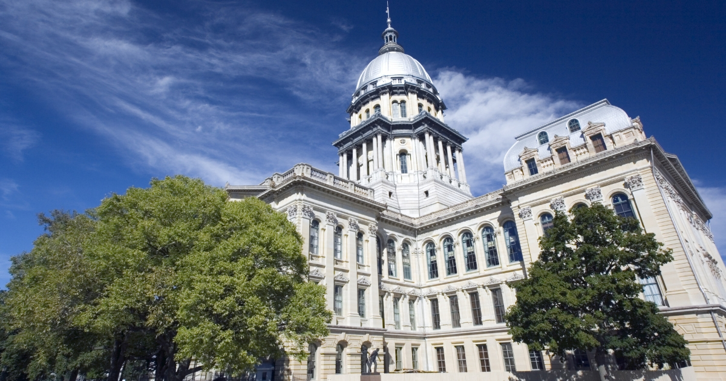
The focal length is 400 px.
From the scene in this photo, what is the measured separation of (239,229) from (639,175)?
26.1 m

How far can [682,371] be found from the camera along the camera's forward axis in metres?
20.2

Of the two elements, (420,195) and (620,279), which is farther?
(420,195)

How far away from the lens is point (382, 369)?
30.2 m

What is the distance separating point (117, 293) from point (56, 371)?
26.3 m

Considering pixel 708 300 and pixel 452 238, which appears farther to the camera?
pixel 452 238

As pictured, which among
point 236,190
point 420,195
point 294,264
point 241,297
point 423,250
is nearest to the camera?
point 241,297

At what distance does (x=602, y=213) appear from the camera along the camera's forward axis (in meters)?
22.1

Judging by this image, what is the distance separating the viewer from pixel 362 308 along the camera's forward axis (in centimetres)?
3156

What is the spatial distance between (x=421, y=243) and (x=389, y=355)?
12139 millimetres

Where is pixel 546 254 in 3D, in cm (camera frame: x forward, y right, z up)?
(2388, 1082, -377)

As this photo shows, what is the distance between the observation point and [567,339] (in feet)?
68.1

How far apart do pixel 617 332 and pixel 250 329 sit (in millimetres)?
18865

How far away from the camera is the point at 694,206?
34969mm

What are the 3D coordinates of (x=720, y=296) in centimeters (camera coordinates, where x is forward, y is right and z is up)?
(2697, 2389, -705)

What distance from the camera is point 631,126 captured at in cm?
2847

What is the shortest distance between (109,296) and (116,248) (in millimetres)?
2553

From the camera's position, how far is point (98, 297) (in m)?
21.4

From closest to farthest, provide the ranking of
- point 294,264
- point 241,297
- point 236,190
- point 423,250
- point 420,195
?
point 241,297, point 294,264, point 236,190, point 423,250, point 420,195

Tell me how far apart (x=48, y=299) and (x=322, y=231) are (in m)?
16.9

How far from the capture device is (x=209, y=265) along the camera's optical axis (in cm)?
1953

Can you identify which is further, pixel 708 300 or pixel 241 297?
pixel 708 300

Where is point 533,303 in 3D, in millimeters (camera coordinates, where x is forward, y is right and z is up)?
(21719, 9188, -6066)
